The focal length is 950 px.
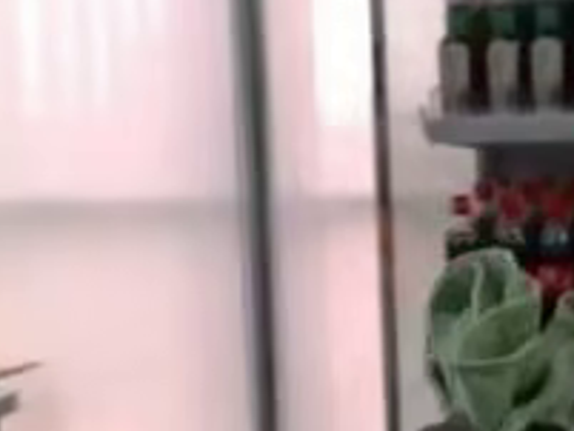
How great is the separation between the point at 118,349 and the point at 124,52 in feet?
2.500

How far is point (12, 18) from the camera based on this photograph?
2.604m

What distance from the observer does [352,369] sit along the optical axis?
7.265 feet

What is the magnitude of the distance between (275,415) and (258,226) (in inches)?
18.27

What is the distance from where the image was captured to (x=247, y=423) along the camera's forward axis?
7.785 feet

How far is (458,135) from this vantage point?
1.392 metres

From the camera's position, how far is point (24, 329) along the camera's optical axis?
2.698 m

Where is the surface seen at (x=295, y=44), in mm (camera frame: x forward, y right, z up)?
(2213, 28, 398)

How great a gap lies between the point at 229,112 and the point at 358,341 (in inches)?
24.63

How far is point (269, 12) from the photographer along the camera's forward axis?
223.6cm

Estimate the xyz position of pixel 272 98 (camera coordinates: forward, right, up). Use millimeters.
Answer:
(2256, -25, 276)

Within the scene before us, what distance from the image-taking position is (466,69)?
4.589 feet

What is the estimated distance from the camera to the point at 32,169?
262.3 centimetres

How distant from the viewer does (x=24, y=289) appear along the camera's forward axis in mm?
2683

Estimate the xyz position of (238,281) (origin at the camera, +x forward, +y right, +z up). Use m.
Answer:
(2.339, -0.107, -0.159)
